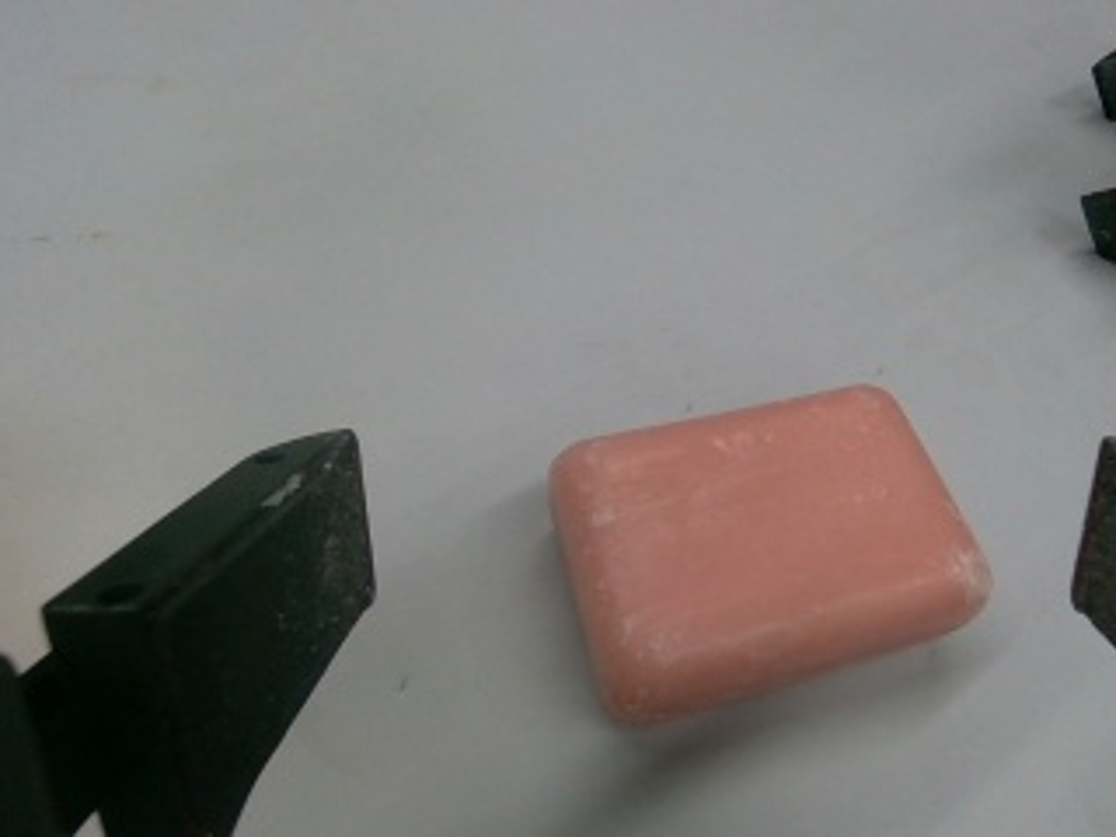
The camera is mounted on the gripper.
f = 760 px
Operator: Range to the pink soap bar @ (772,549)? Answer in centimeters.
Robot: 13.9
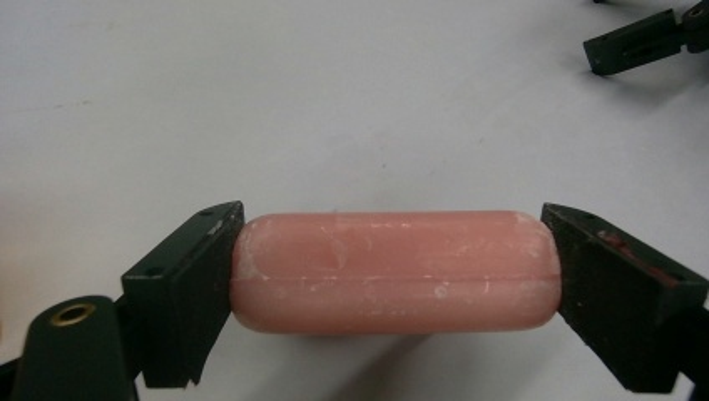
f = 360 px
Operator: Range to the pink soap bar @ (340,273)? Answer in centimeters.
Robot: 7.9
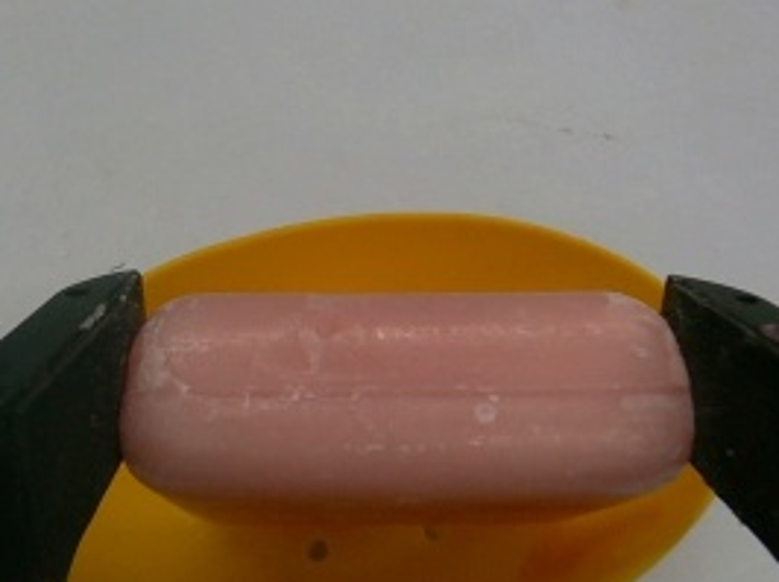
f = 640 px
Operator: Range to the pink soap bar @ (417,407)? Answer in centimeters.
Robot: 7.7
